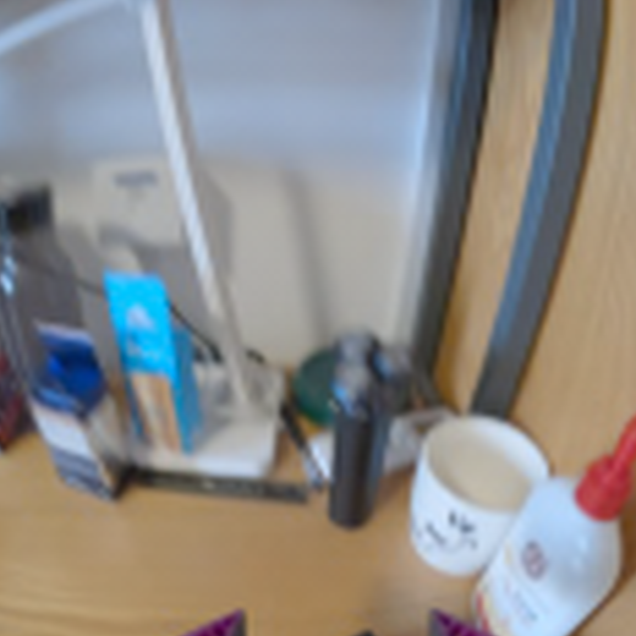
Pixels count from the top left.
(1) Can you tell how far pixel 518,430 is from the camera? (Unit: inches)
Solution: 14.5
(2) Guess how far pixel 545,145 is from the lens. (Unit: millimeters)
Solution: 273
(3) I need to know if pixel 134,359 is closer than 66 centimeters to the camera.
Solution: Yep
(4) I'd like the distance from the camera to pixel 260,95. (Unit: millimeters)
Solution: 446
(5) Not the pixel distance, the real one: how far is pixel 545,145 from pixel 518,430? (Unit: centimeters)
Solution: 23.0
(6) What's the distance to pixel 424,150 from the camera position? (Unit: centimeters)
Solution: 48.3
